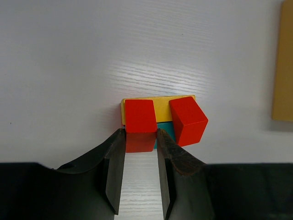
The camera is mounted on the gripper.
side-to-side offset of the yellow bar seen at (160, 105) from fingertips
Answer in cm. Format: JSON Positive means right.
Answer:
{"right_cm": 1.9}
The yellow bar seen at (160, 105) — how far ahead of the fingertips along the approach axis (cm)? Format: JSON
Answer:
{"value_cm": 3.5}
